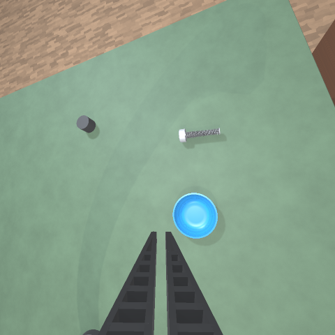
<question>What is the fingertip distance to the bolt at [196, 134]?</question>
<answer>12.9 in</answer>
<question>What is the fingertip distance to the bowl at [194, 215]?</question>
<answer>11.7 in</answer>
